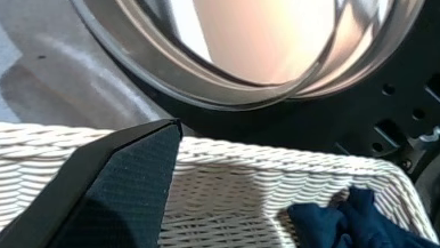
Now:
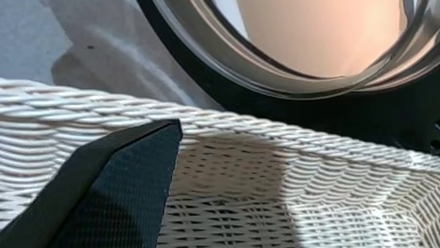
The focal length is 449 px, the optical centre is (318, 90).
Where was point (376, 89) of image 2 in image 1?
[314, 96]
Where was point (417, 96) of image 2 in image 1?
[355, 101]
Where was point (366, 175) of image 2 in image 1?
[302, 182]
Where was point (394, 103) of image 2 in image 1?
[334, 108]
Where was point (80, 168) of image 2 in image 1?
on the gripper
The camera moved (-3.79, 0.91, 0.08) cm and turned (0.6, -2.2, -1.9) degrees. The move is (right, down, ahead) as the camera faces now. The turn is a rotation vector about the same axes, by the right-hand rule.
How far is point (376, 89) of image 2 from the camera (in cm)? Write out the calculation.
Match in image 1: (314, 96)
Lens distortion: small
Corrected for the turn = (314, 96) rotated by (-0.6, 2.2, 1.9) degrees = (331, 101)
Parallax in x = 331 − 376 = -45 px
Pixels from centre = 331 − 318 = 13 px
Depth = (focal length × move right − pixels from centre × move ahead) / parallax = (449 × (-3.79) − 13 × 0.08) / (-45) = (-1701.71 − 1.04) / (-45) = -1702.75 / (-45) = 37.8 cm
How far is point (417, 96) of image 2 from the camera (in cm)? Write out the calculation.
Match in image 1: (355, 101)
Lens distortion: small
Corrected for the turn = (355, 101) rotated by (-0.6, 2.2, 1.9) degrees = (372, 107)
Parallax in x = 372 − 417 = -45 px
Pixels from centre = 372 − 318 = 54 px
Depth = (focal length × move right − pixels from centre × move ahead) / parallax = (449 × (-3.79) − 54 × 0.08) / (-45) = (-1701.71 − 4.32) / (-45) = -1706.03 / (-45) = 37.9 cm
